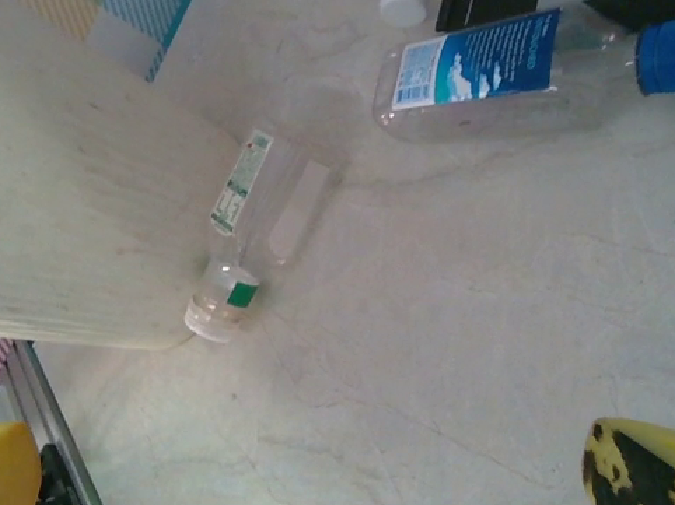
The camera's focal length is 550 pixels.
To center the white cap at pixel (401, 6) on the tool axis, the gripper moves 6.3 centimeters to the right and 5.3 centimeters up.
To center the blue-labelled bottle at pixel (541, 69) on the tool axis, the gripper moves 10.9 centimeters to the right and 3.3 centimeters up.
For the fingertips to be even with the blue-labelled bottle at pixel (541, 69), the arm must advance 19.4 centimeters.
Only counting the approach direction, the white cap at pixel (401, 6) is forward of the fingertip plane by 32.1 centimeters.
